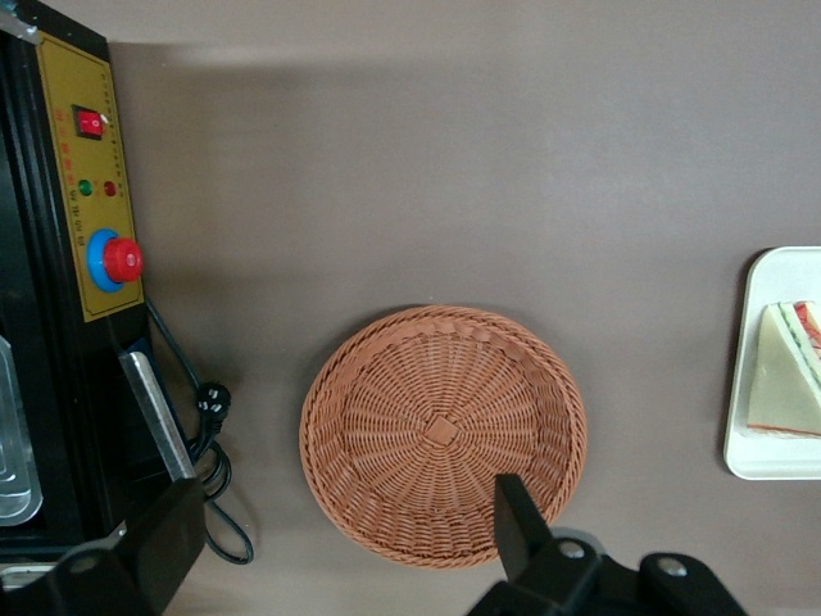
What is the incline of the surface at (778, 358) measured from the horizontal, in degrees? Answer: 53°
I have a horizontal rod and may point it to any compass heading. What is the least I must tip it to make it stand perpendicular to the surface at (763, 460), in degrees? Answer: 89°
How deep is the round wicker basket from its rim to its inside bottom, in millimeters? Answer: 44 mm
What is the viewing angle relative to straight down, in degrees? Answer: 12°
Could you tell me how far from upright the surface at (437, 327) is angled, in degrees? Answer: 41°
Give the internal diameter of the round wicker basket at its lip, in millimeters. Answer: 274 mm
